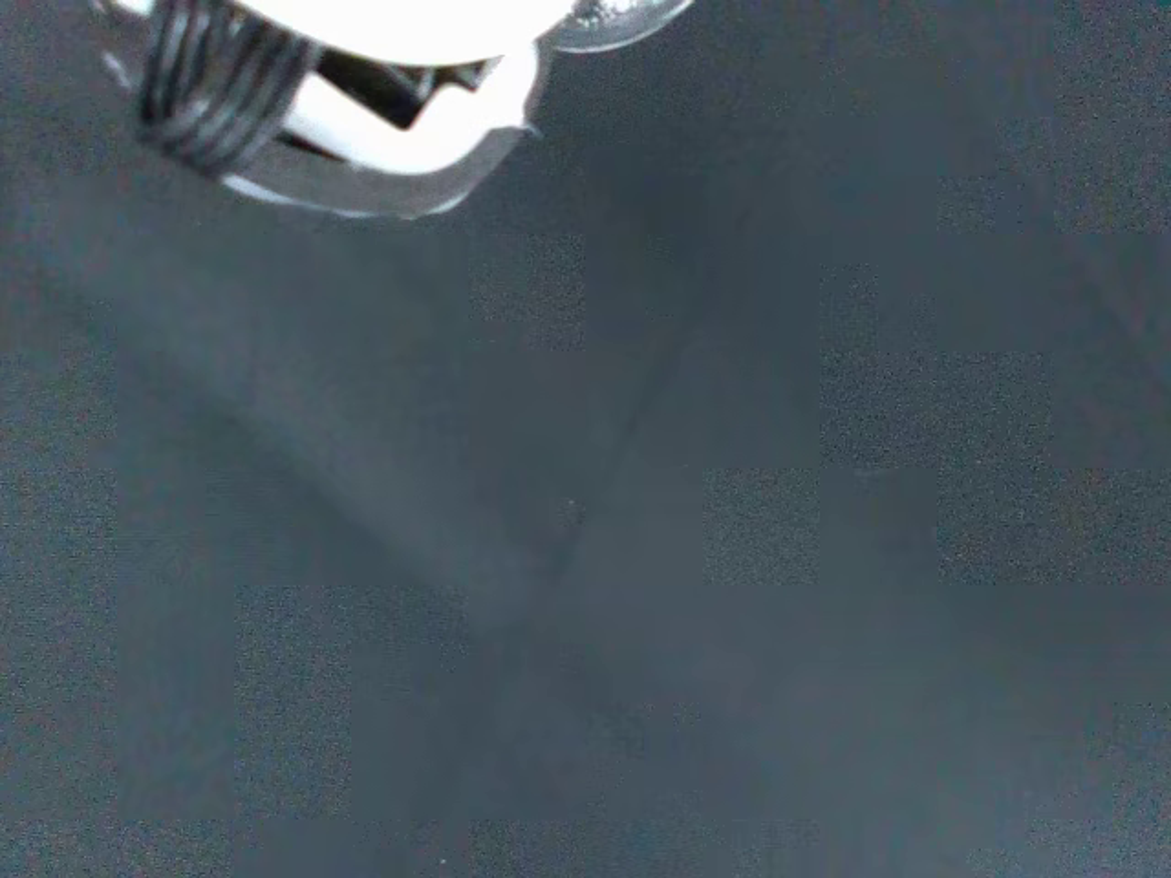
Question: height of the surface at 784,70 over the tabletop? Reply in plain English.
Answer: Its height is 0.0 inches.

